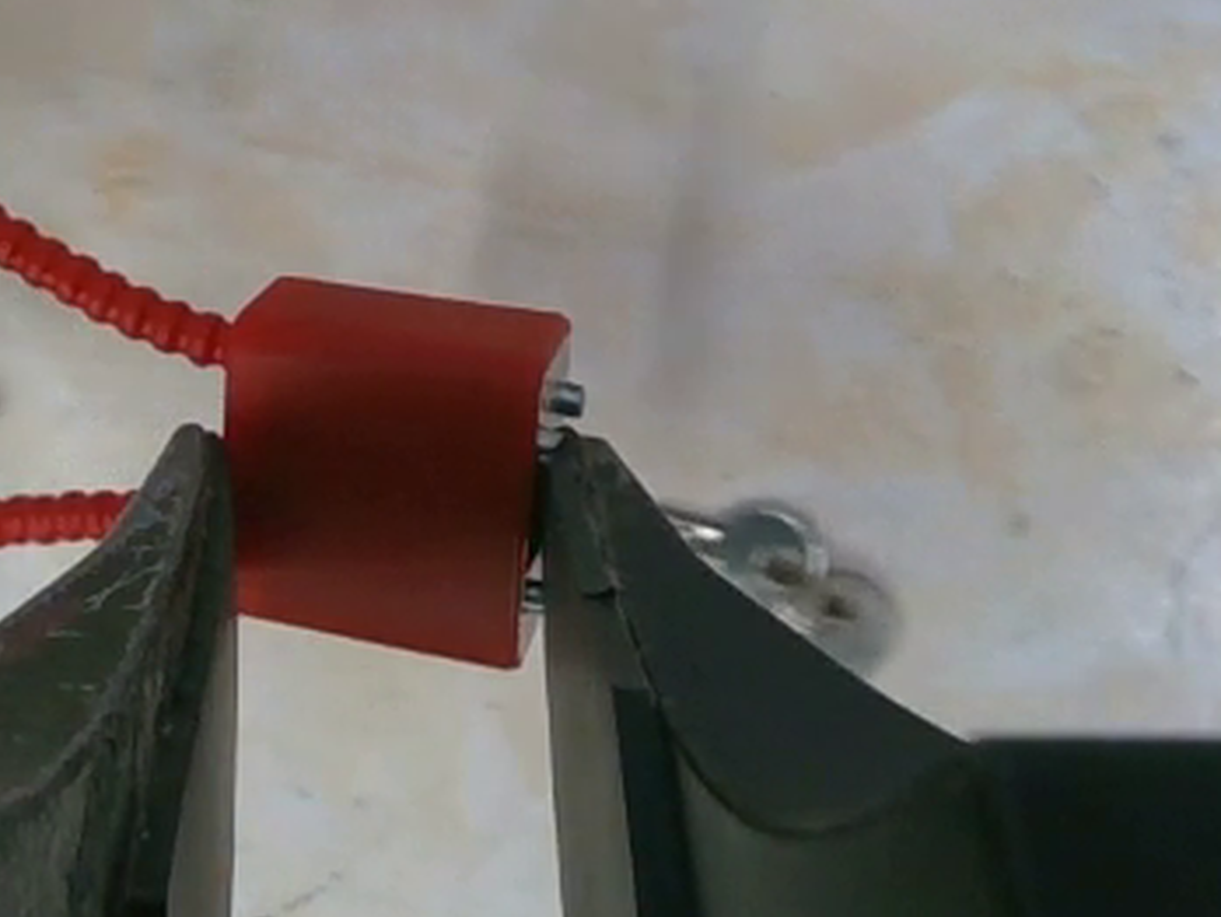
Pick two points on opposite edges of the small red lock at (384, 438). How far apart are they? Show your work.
Physical size ≈ 3.3 cm
Edge pixels: (358, 637), (403, 297)
Apparent size = √((403 − 358)² + (637 − 297)²) = 343 px
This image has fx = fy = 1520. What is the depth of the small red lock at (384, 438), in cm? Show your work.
Depth = focal length × physical size / apparent size = 1520 × 3.3 / 343 = 14.6 cm
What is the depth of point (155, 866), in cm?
7.5
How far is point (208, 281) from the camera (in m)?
0.22
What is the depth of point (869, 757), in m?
0.07
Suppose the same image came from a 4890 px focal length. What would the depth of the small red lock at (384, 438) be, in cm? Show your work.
Depth = focal length × physical size / apparent size = 4890 × 3.3 / 343 = 47.0 cm
